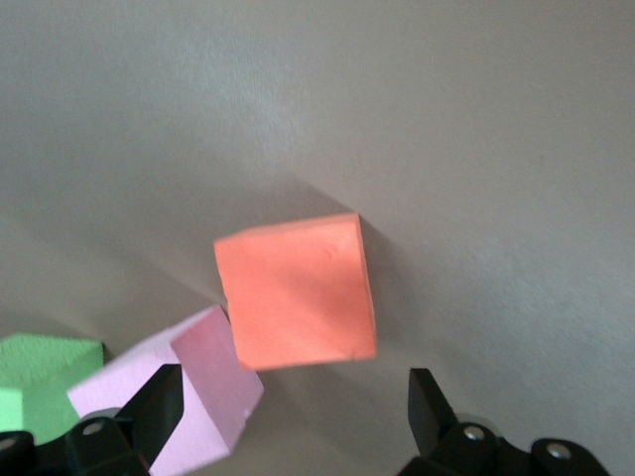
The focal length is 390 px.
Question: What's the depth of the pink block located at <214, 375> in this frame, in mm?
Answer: 194 mm

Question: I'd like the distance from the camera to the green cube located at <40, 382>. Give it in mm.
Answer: 199 mm

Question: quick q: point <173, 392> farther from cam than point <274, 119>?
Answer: no

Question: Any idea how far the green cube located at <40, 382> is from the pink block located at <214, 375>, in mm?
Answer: 94 mm

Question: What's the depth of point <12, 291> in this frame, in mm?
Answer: 248 mm

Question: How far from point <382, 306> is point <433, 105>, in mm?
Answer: 115 mm

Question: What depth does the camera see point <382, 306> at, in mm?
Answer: 224 mm

